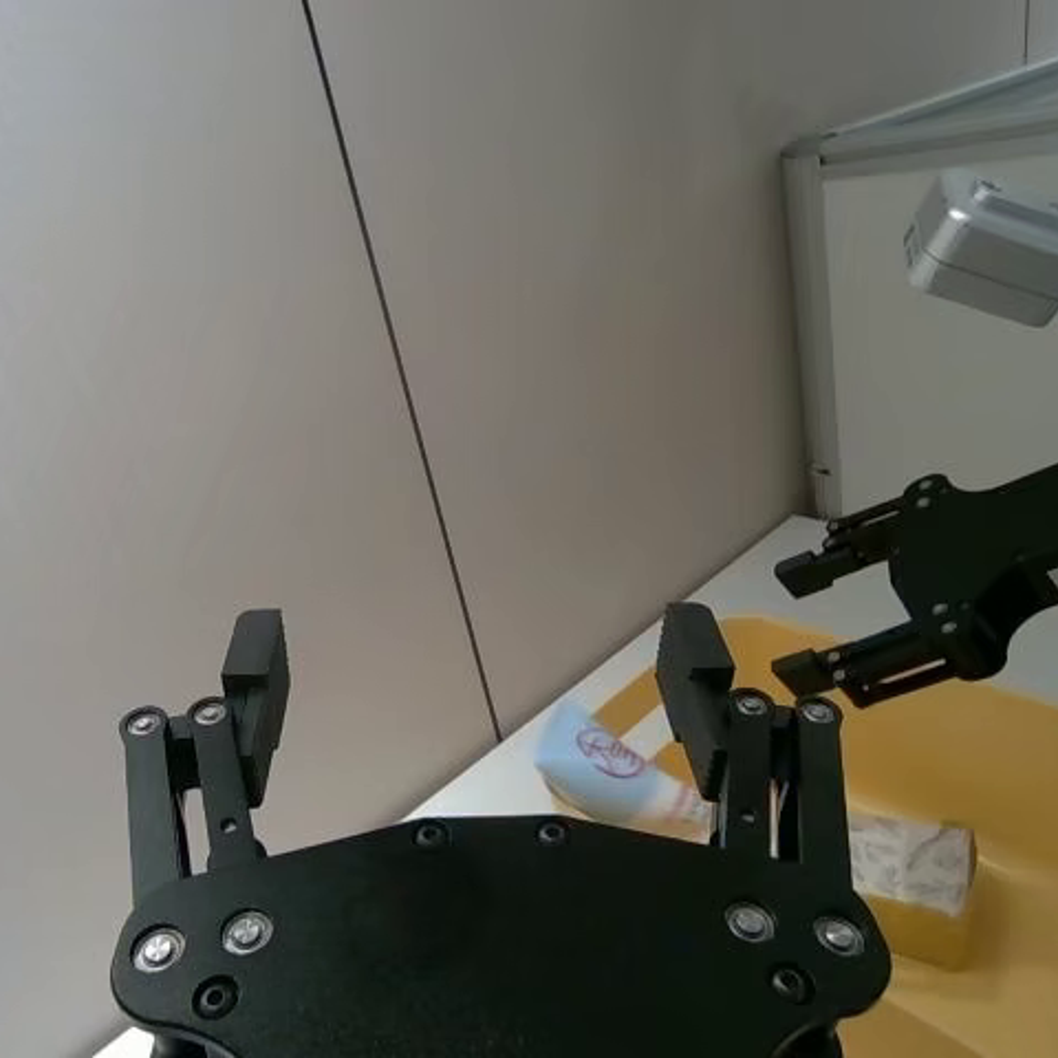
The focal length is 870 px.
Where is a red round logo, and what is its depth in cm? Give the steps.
Location: (600, 748)
Endpoints: (580, 732), (634, 774)
Size in the image = sqrt((634 - 580)^2 + (774 - 732)^2) = 68 px
Actual size ≈ 3.0 cm
Depth = focal length * actual size / size in the image = 870 * 3.0 / 68 = 38.4 cm
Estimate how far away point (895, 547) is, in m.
0.320
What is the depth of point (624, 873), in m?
0.119
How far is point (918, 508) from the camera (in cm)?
32.7
